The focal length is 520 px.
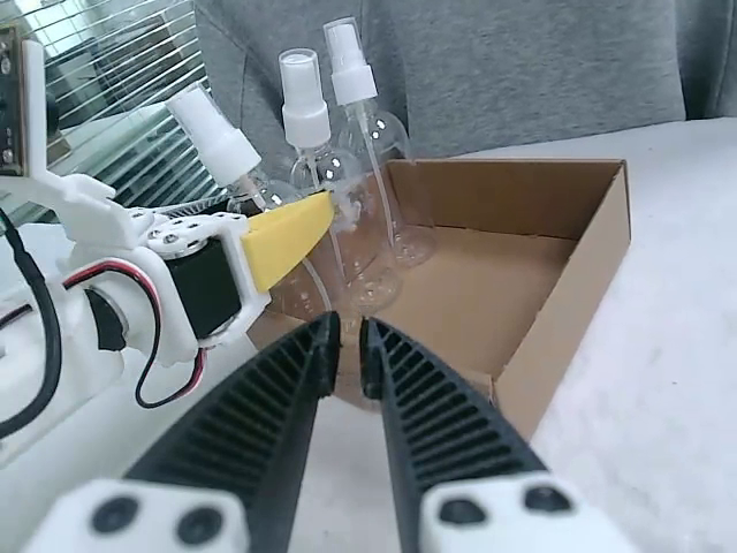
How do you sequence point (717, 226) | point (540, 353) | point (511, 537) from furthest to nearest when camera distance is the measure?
point (717, 226) → point (540, 353) → point (511, 537)

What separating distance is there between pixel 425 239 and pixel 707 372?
18.3 centimetres

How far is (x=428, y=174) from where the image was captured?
0.344m

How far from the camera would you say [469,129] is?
0.411 m

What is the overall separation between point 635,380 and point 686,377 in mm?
20

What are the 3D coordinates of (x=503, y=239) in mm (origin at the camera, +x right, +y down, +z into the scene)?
(83, -25, 342)

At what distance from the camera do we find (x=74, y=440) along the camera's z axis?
32.3 centimetres

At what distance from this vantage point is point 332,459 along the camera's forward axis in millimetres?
252

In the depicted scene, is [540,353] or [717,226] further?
[717,226]

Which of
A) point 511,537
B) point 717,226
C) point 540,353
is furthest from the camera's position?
point 717,226

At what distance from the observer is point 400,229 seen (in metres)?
0.359

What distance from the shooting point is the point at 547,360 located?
218 millimetres

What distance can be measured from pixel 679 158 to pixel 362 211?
22.6 centimetres

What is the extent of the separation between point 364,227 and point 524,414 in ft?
0.520

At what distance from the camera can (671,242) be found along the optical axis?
296mm

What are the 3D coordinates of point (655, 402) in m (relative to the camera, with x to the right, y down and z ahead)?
(0.117, 0.053, 0.219)

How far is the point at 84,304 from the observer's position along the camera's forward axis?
0.599 ft

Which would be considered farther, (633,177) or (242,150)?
(633,177)

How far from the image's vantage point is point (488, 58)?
0.367m

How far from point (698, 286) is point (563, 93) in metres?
0.180

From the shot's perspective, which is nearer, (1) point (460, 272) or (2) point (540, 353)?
(2) point (540, 353)

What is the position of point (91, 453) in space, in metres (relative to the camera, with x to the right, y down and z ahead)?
(-0.169, 0.104, 0.309)

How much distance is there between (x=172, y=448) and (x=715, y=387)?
217 millimetres
